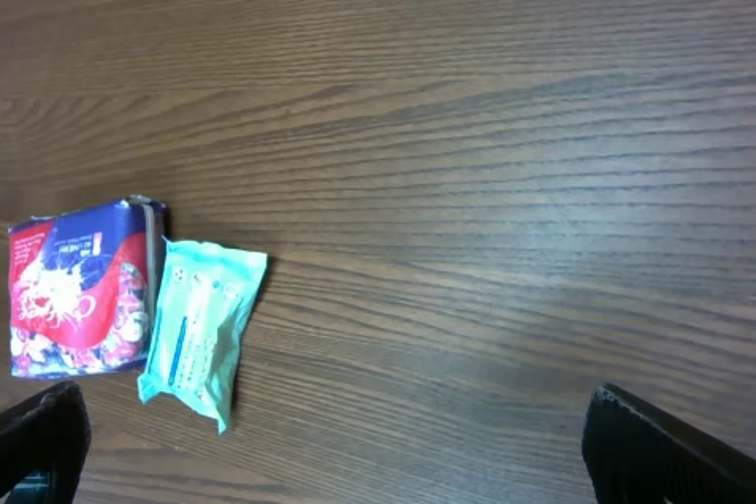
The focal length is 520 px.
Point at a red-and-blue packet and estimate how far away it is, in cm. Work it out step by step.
Position in the image: (86, 254)
Opposite edges: (86, 210), (86, 373)
Apparent span = 373 − 210 = 163 px
Real span ≈ 11.9 cm
Depth = focal length × real span / apparent span = 520 × 11.9 / 163 = 38.0 cm
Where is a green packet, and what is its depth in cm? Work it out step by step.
Position in the image: (213, 274)
Opposite edges: (185, 405), (217, 247)
Apparent span = √((217 − 185)² + (405 − 247)²) = 161 px
Real span ≈ 11.4 cm
Depth = focal length × real span / apparent span = 520 × 11.4 / 161 = 36.8 cm
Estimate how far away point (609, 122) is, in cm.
29.4
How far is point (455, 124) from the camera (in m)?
0.33
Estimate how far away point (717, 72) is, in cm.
27.5
